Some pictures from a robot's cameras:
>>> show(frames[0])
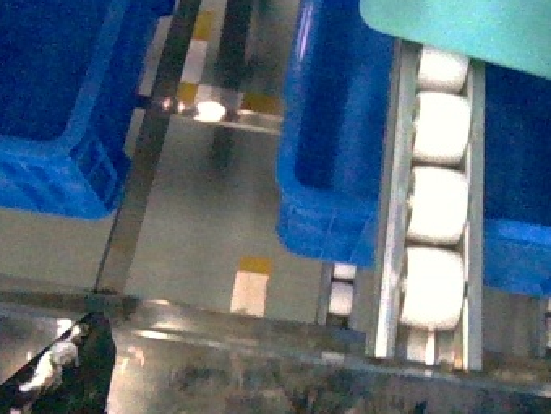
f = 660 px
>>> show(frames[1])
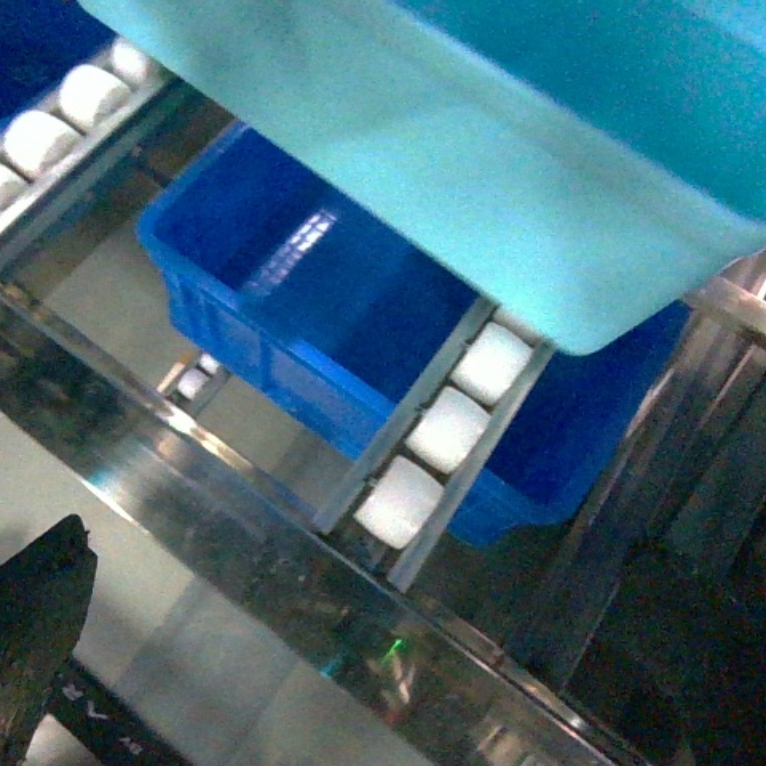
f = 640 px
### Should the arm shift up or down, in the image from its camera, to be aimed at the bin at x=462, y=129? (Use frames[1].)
up

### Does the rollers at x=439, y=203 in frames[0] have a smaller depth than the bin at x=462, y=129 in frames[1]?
no

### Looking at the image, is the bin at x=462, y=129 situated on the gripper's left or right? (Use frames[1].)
right

